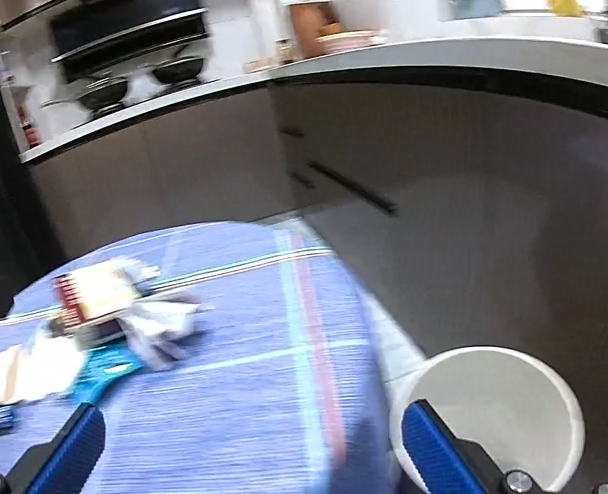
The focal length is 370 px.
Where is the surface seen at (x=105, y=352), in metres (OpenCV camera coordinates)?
(-0.176, 0.090, 0.286)

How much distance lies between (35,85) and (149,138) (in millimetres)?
998

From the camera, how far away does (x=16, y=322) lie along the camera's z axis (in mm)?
384

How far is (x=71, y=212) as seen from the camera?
1.580 meters

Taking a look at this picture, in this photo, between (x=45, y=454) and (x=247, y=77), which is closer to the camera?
(x=45, y=454)

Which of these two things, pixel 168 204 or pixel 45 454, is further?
pixel 168 204

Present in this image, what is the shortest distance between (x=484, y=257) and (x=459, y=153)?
189mm

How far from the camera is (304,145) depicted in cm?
147.5

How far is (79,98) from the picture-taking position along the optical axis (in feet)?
5.020

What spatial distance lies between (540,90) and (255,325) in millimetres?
461

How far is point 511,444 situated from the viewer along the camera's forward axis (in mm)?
364

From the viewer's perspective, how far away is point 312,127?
4.270 ft

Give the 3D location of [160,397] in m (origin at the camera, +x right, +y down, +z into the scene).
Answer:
(-0.106, 0.111, 0.244)

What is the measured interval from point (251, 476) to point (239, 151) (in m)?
1.689

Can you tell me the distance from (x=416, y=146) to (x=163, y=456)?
717mm

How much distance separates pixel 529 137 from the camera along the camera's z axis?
1.429 feet

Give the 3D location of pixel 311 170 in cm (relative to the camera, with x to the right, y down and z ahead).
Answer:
(3.3, -30.9, 148.0)

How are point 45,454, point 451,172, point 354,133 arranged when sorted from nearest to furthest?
point 45,454 → point 451,172 → point 354,133

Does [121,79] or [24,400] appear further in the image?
[121,79]

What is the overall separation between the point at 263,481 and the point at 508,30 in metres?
1.274

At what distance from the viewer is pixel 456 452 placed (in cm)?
7.8

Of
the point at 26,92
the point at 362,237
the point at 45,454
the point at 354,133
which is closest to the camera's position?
the point at 45,454

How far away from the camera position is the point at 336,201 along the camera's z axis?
1.317m
